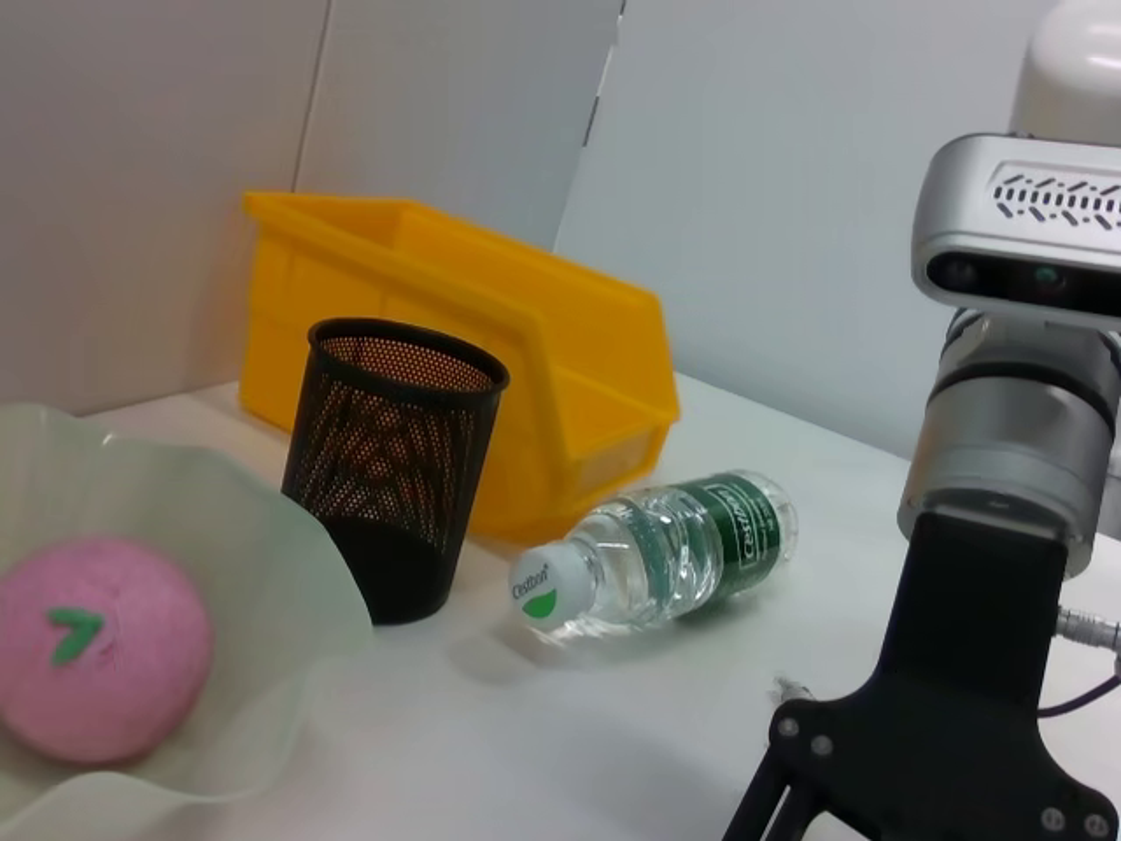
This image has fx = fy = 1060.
To fit around the bottle, the fingers should spread 6.0 centimetres.
